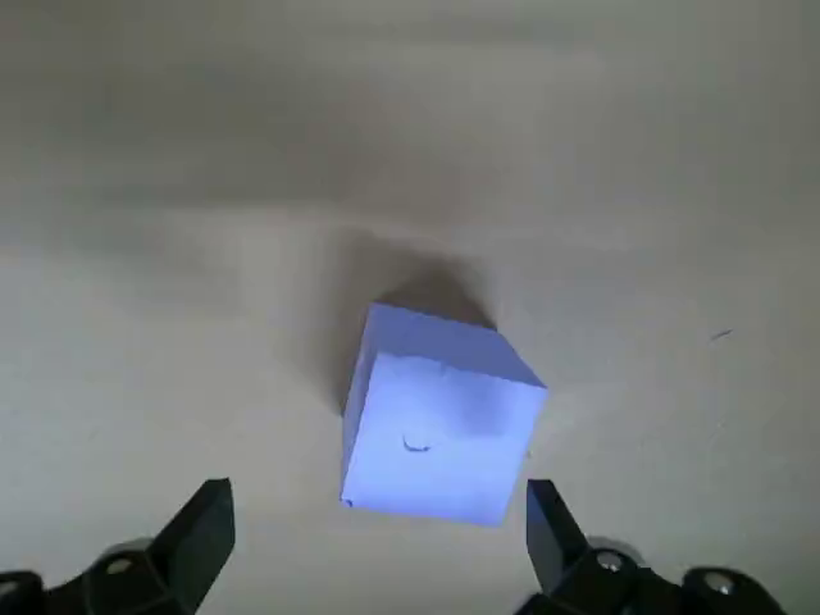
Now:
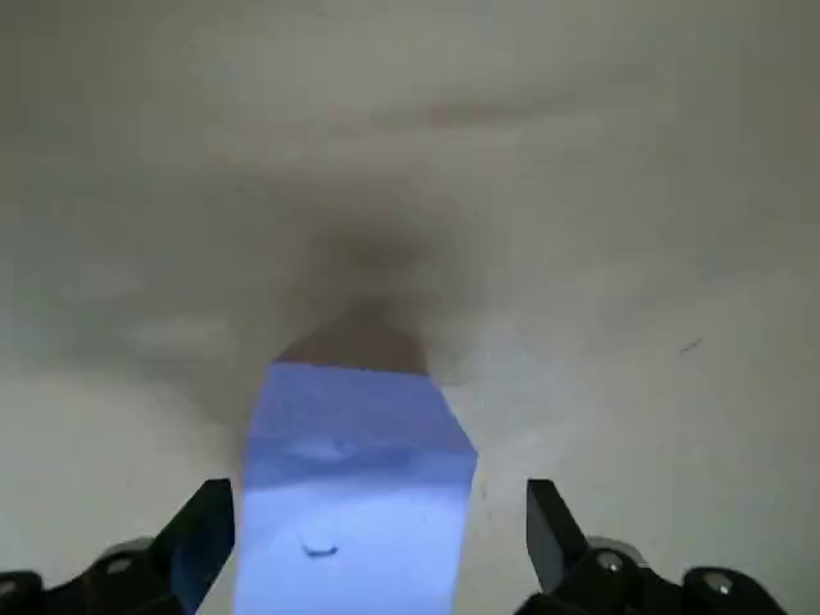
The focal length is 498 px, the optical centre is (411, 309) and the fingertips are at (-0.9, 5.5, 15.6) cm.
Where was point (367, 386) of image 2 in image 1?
[447, 333]
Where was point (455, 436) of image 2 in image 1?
[526, 374]
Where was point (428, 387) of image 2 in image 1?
[498, 337]
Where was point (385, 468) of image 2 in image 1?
[469, 390]
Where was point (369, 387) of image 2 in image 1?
[450, 334]
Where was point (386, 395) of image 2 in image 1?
[465, 341]
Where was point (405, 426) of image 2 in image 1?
[488, 364]
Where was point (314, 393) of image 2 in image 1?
[412, 328]
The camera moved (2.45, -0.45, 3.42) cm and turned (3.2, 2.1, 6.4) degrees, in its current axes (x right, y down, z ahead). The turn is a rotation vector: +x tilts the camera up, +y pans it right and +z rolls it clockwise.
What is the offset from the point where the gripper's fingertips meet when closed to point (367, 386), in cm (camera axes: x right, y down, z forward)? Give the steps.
In image 1: (447, 333)
Lens distortion: small
Without the rotation = (447, 333) rotated by (-3.2, -2.1, -6.4) degrees = (433, 358)
Disparity in x = 433 - 367 = 66 px
Pixels from centre = 433 - 411 = 22 px
Depth = (focal length * move right - pixels from centre * move ahead) / disparity = (498 * 2.45 - 22 * 3.42) / 66 = (1220.1 - 75.24) / 66 = 1144.86 / 66 = 17.3 cm
Right of the camera = (x - centre x) * depth / focal length = (367 - 411) * 17.3 / 498 = -1.5 cm
Down from the camera = (y - centre y) * depth / focal length = (386 - 309) * 17.3 / 498 = 2.7 cm
From the fingertips = (right, down, depth) - fingertips = (-1.5, 2.7, 17.3) - (-0.9, 5.5, 15.6) = (-0.6, -2.8, 1.7) cm
Between the fingers? no
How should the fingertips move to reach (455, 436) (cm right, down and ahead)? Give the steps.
In image 1: (526, 374)
Lens distortion: small
Without the rotation = (526, 374) rotated by (-3.2, -2.1, -6.4) degrees = (516, 390)
Disparity in x = 516 - 455 = 61 px
Pixels from centre = 516 - 411 = 105 px
Depth = (focal length * move right - pixels from centre * move ahead) / disparity = (498 * 2.45 - 105 * 3.42) / 61 = (1220.1 - 359.1) / 61 = 861 / 61 = 14.1 cm
Right of the camera = (x - centre x) * depth / focal length = (455 - 411) * 14.1 / 498 = 1.2 cm
Down from the camera = (y - centre y) * depth / focal length = (436 - 309) * 14.1 / 498 = 3.6 cm
From the fingertips = (right, down, depth) - fingertips = (1.2, 3.6, 14.1) - (-0.9, 5.5, 15.6) = (2.1, -1.9, -1.5) cm
Between the fingers? no
